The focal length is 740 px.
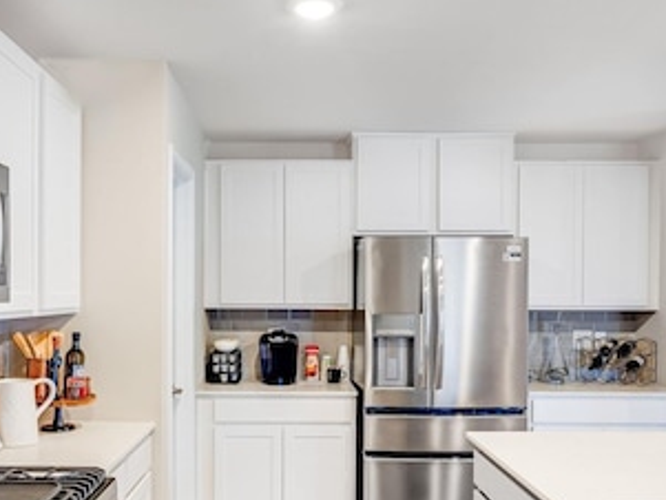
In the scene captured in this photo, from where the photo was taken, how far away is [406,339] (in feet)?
13.5

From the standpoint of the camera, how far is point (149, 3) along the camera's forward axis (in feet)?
8.48

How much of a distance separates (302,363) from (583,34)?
8.34 feet

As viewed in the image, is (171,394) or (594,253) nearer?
(171,394)

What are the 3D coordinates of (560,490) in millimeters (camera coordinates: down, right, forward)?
(657, 618, 1996)

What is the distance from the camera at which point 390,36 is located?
295 centimetres

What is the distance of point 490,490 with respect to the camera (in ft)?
8.45

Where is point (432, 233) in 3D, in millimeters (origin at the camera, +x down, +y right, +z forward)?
(-82, 579, 4437)

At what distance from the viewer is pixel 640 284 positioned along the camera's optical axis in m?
4.60

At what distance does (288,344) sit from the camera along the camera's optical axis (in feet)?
14.2

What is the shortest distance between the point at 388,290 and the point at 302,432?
0.93 metres

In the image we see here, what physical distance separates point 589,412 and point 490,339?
2.48 ft

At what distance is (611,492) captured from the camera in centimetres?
198

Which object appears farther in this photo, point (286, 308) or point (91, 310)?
point (286, 308)

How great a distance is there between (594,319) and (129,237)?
3.13 meters

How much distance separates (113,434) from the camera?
265cm

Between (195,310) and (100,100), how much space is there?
1.44 meters

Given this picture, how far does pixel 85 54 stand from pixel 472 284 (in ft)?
7.46

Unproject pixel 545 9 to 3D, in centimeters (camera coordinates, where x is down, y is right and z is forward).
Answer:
(-82, 73, 272)

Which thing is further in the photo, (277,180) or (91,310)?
(277,180)

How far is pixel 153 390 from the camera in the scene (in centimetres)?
299
